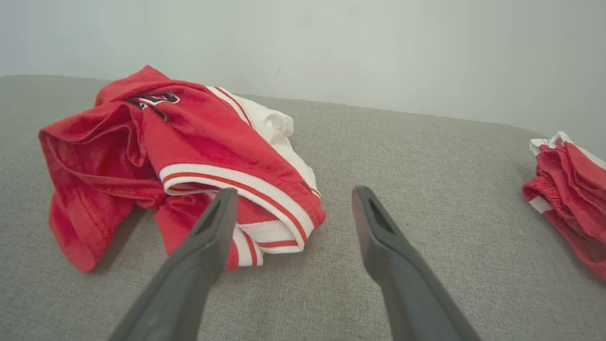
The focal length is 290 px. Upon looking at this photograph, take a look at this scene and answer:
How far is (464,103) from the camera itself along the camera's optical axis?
58.1cm

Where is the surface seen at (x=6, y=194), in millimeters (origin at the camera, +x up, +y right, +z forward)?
(-22, -275, 255)

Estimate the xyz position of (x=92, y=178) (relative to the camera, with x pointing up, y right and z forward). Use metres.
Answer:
(-0.006, -0.148, 0.200)

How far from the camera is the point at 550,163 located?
27.7 cm

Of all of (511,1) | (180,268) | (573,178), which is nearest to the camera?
(180,268)

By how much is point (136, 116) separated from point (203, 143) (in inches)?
2.03

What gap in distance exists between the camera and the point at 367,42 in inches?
22.04

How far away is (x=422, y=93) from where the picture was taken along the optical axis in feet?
1.93

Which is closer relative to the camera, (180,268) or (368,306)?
(180,268)

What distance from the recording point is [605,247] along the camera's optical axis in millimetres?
202

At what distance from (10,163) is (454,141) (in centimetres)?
50.7

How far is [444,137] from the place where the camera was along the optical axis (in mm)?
382

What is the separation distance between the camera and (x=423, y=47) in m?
0.55

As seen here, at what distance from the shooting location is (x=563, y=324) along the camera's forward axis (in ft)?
0.60

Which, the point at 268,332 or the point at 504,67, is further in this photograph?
the point at 504,67

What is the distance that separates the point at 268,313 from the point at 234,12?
1.875ft

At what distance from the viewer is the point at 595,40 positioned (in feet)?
1.59

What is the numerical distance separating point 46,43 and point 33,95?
14.04 inches

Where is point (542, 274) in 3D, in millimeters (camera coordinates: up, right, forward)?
(-81, 187, 212)

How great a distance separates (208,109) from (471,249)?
235 mm

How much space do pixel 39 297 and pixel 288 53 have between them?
0.55 m

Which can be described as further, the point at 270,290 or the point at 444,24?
the point at 444,24

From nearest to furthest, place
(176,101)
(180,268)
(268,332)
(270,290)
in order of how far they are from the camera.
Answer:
(180,268)
(268,332)
(270,290)
(176,101)
